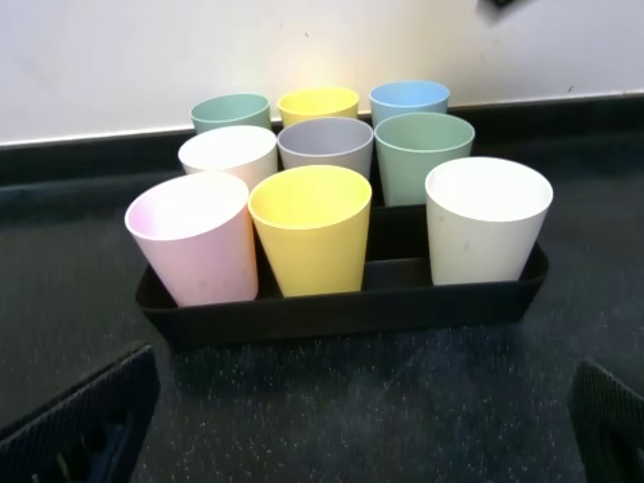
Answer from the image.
**gripper aperture needed for the yellow cup at pixel (310, 201), in cm? Just the number.**
6.3

**Please report the distance between the lens and the pink cup at pixel (187, 220). I need it in cm. Just the number.**
29.8

**Tell which is farther away: the black tray at pixel (399, 303) or the light blue cup at pixel (411, 95).**
light blue cup

